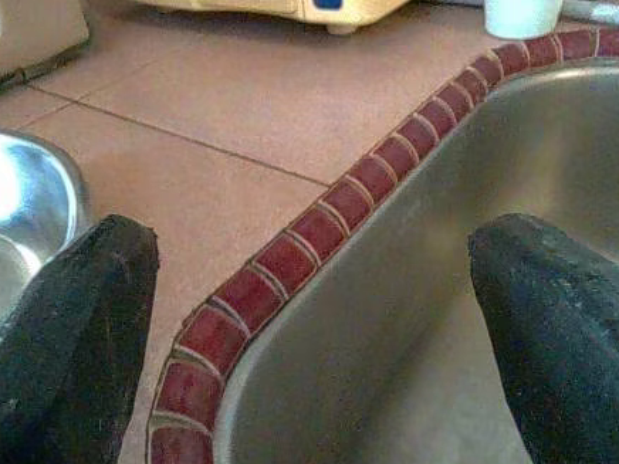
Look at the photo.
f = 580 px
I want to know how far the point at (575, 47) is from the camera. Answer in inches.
It's roughly 12.4 in from the lens.
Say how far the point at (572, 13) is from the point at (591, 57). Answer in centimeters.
roughly 3.5 cm
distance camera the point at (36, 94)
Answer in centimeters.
Roughly 33.0 cm from the viewpoint.
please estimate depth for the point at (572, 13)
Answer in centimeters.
Looks like 32.8 cm.
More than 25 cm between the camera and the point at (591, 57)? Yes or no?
Yes.
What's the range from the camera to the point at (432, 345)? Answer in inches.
12.2 in from the camera.
